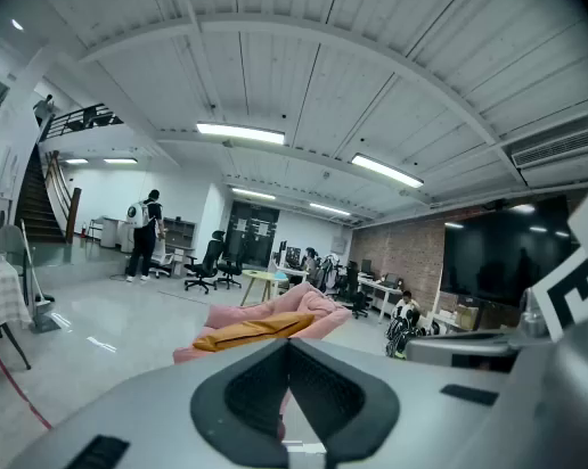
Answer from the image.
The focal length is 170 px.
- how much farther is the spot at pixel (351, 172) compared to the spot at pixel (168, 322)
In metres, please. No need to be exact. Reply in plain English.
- 1.6 meters more distance.
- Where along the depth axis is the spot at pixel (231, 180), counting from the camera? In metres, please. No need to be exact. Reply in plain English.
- The camera is 4.6 meters from the spot at pixel (231, 180).
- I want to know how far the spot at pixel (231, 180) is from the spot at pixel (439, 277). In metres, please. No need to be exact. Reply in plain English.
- The distance is about 5.4 meters.
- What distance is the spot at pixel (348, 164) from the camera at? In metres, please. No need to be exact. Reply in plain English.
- I'd say 3.1 meters.
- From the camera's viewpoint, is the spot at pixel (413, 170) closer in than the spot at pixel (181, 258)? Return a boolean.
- True
